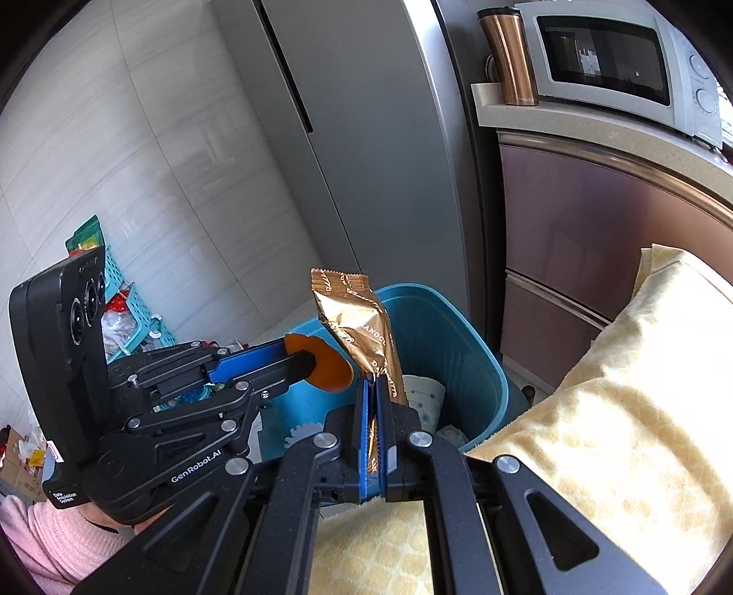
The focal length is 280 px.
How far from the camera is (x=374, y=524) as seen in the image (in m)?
0.104

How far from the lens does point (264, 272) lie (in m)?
1.265

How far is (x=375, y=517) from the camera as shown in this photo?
0.107 m

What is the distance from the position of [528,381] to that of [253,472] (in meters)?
0.867

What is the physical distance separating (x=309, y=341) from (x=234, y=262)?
46.23 inches

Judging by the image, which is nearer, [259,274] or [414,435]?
[414,435]

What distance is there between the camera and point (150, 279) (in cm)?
94.7

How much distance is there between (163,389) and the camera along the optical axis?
0.430 feet

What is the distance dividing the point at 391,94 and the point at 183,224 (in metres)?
0.988

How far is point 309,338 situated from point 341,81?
1.948 ft

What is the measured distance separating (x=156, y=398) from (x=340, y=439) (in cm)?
12.1

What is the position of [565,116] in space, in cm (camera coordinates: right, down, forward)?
(29.2, -29.8, 25.8)

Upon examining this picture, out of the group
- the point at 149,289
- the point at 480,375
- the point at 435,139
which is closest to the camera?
the point at 480,375

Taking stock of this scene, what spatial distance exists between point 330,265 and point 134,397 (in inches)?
48.54

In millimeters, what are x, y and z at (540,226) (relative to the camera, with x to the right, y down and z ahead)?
(325, -172, 441)

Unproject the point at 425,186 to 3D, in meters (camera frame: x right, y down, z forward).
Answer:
(0.113, -0.259, 0.508)

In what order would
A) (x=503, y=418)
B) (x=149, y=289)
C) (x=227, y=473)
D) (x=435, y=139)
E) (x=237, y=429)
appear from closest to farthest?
(x=227, y=473), (x=237, y=429), (x=503, y=418), (x=435, y=139), (x=149, y=289)

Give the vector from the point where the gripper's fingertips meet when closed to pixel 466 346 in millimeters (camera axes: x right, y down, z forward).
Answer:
(84, -11, 104)

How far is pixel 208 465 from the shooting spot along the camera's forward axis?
88 millimetres

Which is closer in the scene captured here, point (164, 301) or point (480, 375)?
point (480, 375)

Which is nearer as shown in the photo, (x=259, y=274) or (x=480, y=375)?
(x=480, y=375)

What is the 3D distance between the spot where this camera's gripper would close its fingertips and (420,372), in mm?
232

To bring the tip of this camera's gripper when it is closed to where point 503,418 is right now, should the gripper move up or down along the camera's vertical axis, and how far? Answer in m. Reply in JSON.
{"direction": "down", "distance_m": 0.033}

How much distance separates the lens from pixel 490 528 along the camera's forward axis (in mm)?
56

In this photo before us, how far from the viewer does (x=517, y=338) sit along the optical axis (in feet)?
2.257

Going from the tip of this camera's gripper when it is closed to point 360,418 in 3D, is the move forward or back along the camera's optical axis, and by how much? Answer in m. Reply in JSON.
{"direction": "back", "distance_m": 0.036}

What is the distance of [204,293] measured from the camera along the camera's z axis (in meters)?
1.133
